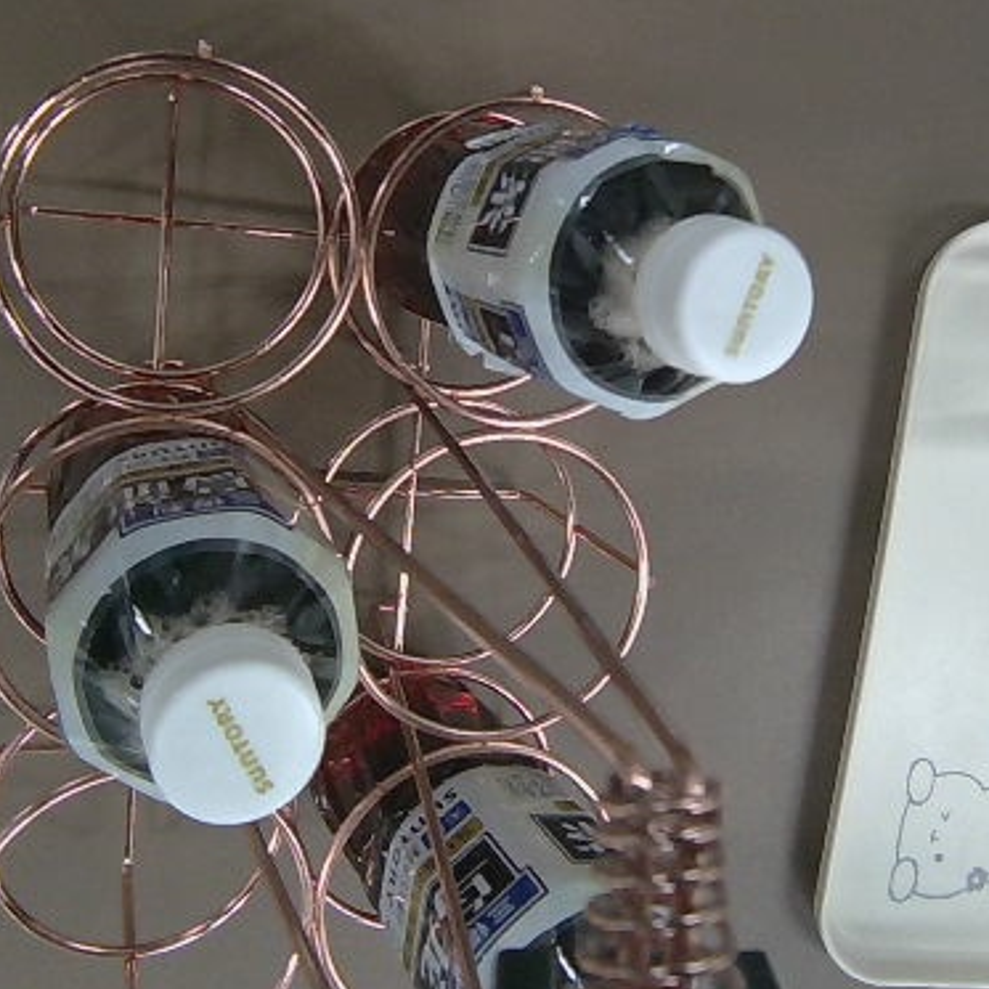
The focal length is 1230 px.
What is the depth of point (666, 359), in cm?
26.1
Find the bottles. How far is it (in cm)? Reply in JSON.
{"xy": [719, 292], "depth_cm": 25.0}
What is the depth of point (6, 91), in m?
0.406
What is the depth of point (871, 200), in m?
0.476
